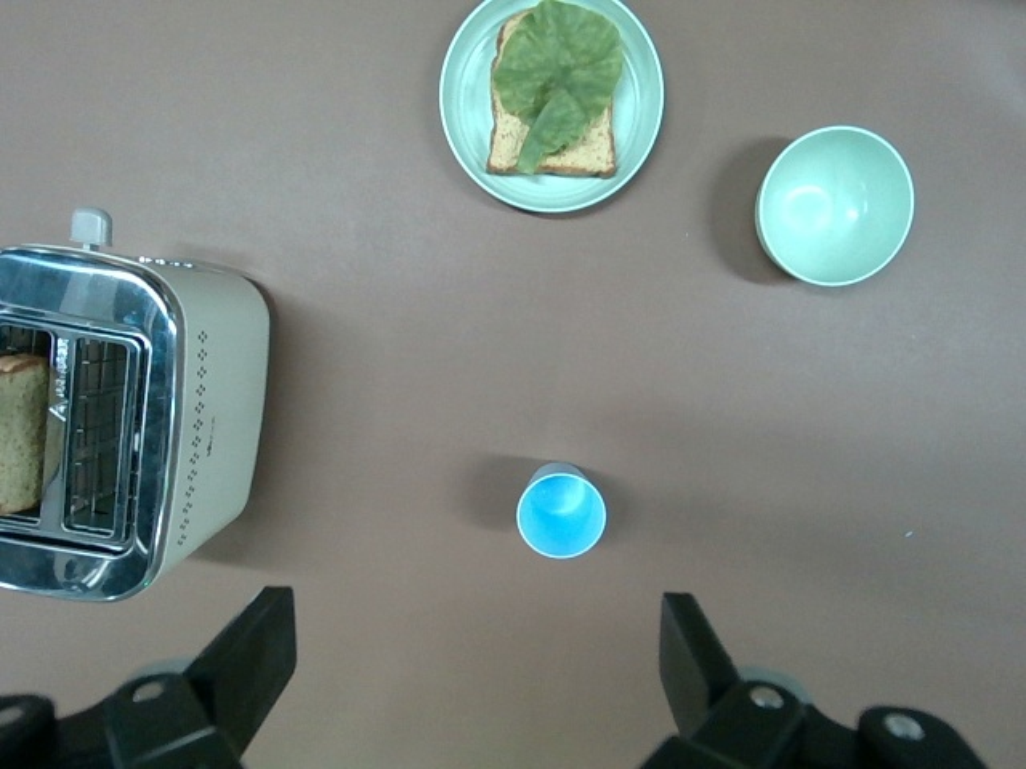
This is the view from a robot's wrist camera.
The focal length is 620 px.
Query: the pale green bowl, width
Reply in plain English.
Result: Close to 13.4cm.
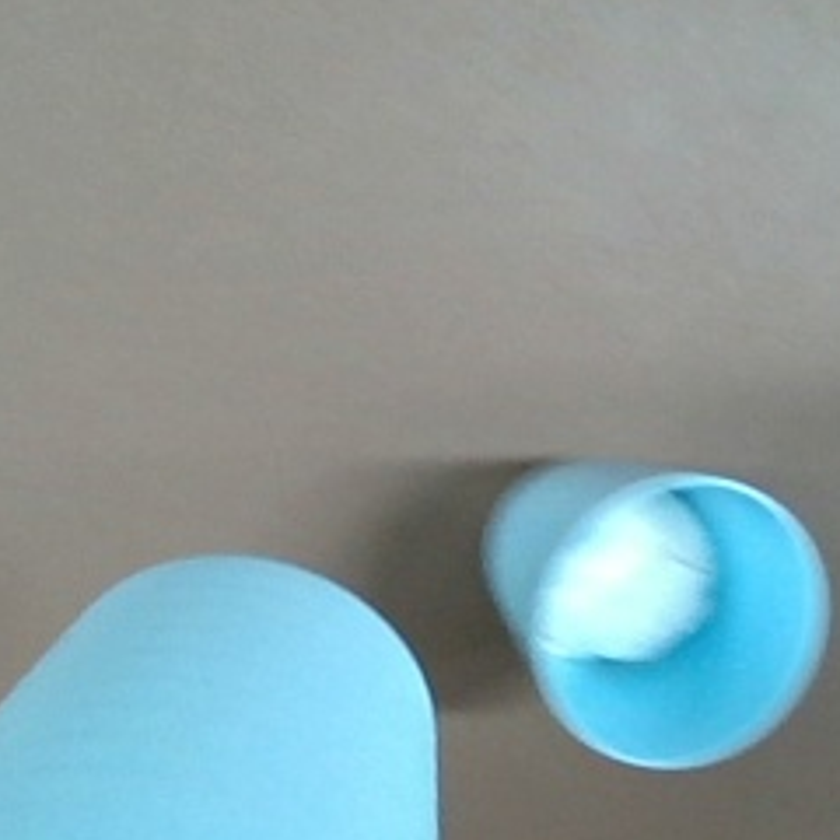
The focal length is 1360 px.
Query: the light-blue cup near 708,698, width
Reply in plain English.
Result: Close to 9.0cm.
